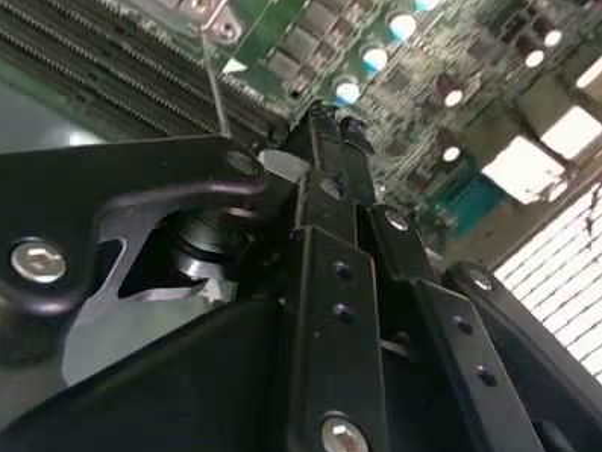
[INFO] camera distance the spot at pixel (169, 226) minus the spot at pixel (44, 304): 4.1 cm.
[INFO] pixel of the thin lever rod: (222, 117)
